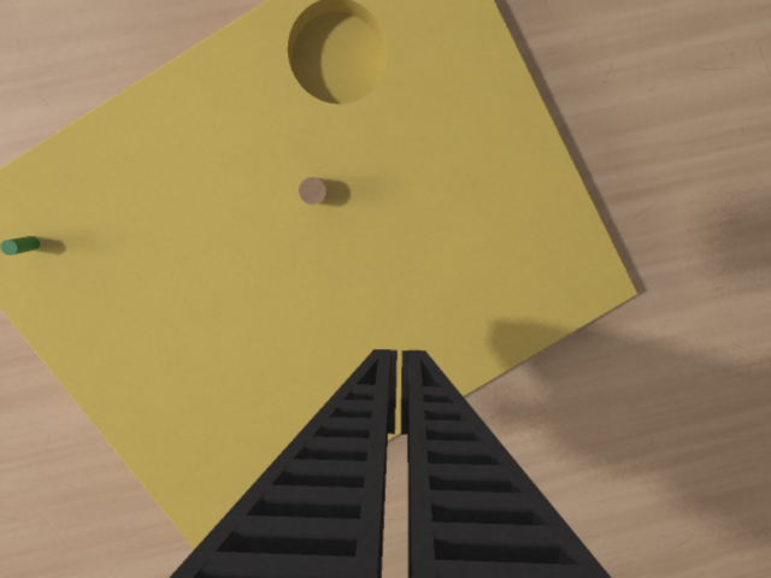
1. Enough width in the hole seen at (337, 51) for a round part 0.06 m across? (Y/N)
N
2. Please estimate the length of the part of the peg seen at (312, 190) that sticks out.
~0.01 m
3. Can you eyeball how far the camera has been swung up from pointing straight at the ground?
~12 deg
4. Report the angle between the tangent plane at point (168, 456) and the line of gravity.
~90 deg
